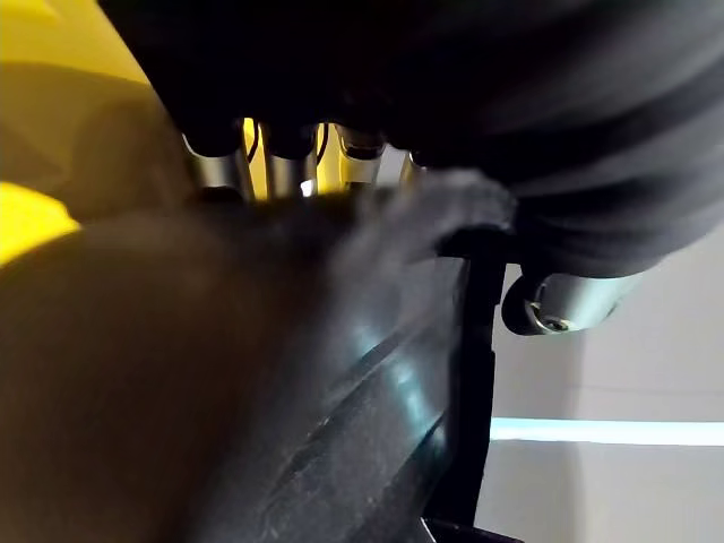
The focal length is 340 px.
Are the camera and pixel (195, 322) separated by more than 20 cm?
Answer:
No
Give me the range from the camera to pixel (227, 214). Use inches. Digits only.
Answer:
3.4
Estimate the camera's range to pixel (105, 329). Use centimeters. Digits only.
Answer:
6.5
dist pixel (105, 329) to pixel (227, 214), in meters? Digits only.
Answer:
0.036
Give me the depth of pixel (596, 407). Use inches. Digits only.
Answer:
22.3
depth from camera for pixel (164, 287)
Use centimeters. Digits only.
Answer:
7.3
